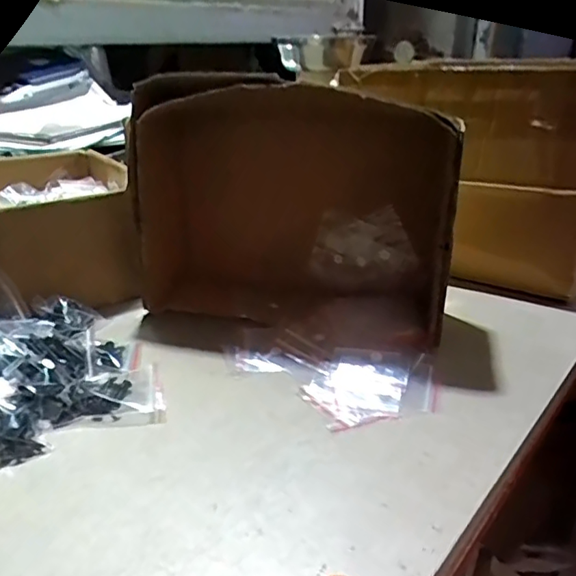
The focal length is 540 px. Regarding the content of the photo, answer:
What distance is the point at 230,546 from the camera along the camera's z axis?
31.5 centimetres

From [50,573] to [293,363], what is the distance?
0.827 feet

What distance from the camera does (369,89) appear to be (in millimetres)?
679

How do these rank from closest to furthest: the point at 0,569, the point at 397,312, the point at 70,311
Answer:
1. the point at 0,569
2. the point at 70,311
3. the point at 397,312

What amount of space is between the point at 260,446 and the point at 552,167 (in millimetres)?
457

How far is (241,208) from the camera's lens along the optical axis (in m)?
0.626

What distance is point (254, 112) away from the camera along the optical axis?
50.9cm

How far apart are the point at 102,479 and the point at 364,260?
0.346 m

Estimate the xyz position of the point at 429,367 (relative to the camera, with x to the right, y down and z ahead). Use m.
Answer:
(0.127, 0.070, 0.482)

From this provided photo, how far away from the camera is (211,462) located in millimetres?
378

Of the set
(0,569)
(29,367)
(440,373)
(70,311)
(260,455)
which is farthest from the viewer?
(70,311)

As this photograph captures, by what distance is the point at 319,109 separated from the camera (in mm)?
473

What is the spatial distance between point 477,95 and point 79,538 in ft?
2.037

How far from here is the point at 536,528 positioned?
117.6cm

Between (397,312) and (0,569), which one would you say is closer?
(0,569)

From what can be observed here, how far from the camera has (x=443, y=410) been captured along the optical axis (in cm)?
43.2

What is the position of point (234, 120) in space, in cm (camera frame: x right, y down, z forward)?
(-5.3, -16.5, 53.1)

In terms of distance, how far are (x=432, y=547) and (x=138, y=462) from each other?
201mm

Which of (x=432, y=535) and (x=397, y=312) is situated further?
(x=397, y=312)

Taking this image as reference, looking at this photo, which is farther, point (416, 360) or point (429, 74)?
point (429, 74)

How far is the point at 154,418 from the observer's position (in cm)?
41.9

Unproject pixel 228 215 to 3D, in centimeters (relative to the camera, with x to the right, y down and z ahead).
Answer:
(-7.0, -8.5, 63.9)

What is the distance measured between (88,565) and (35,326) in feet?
0.843
